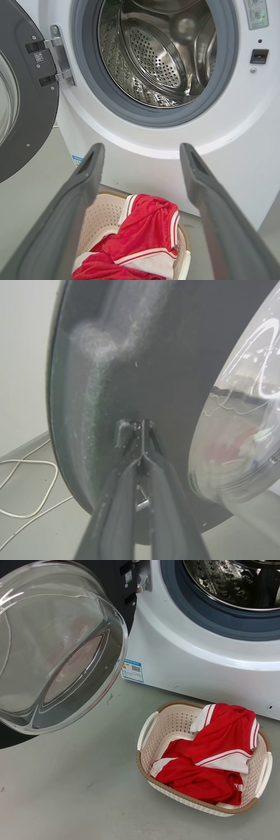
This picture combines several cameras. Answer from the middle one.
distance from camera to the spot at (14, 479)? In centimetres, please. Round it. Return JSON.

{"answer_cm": 75}

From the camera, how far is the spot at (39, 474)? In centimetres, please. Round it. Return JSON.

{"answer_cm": 76}

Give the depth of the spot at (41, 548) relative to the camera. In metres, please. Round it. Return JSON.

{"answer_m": 0.55}

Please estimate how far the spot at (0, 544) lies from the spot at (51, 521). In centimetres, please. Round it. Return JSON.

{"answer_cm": 15}

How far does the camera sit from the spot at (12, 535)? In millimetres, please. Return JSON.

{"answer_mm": 583}

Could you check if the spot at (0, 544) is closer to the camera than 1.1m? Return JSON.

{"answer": true}

